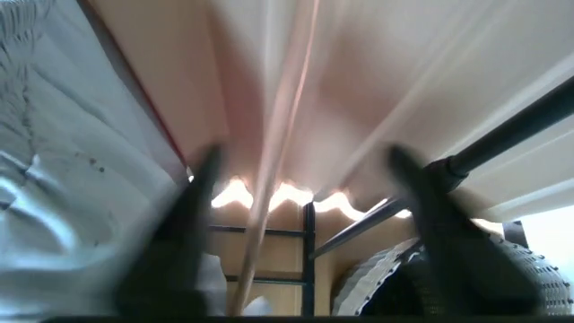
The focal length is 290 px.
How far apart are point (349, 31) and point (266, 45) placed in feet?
0.42

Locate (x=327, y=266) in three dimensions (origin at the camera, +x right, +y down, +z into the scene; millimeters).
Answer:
(140, 350, 986)

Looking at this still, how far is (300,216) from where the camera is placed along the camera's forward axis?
3.437 ft

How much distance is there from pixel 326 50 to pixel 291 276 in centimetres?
72.1

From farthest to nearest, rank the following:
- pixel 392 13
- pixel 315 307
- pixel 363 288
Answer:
pixel 315 307
pixel 363 288
pixel 392 13

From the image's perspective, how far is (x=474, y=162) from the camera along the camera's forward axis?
0.24 meters

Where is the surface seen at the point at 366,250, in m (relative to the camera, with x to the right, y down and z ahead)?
(0.274, 0.301, 0.995)

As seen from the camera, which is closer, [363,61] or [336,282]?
[363,61]

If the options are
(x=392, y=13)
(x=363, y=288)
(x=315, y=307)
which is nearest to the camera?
(x=392, y=13)

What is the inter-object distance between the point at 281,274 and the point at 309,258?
0.348 ft

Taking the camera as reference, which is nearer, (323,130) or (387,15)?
(387,15)

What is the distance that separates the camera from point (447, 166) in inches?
10.16

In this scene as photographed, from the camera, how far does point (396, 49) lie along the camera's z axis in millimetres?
460

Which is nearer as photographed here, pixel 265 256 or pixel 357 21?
pixel 357 21

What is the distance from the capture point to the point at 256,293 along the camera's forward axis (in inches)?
36.38

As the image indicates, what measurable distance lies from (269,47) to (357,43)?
0.458 ft

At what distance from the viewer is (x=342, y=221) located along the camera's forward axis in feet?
3.52

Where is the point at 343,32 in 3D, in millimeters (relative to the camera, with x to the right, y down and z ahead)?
(86, -198, 439)

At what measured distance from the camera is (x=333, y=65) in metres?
0.51

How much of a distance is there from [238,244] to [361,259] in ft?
1.38

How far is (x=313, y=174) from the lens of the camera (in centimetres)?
94.5

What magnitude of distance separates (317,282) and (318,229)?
17.7 cm

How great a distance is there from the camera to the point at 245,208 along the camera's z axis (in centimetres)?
103.4
